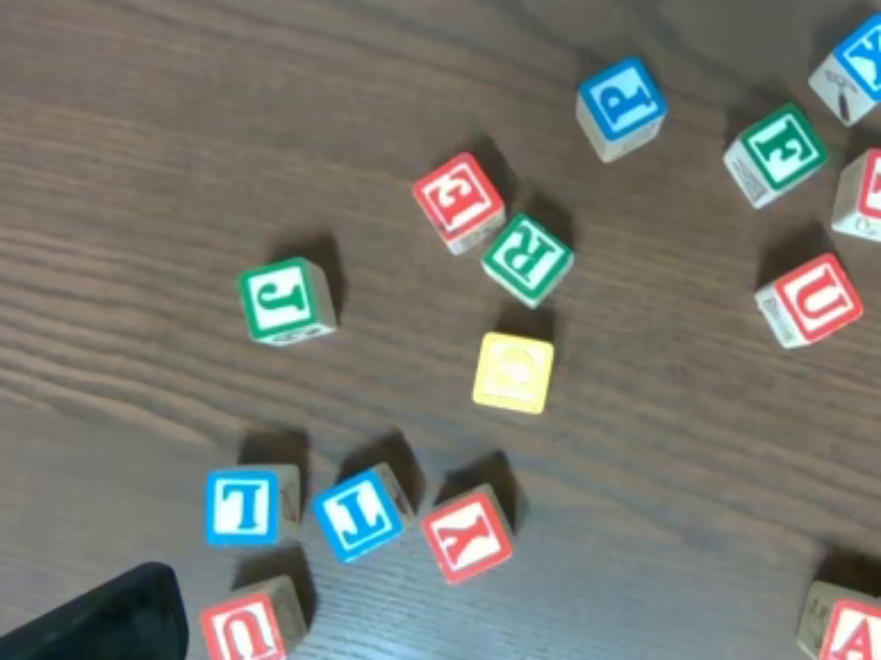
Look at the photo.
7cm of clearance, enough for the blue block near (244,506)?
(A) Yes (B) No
A
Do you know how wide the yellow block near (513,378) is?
3.0cm.
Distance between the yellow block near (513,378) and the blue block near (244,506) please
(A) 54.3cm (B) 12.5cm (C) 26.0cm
B
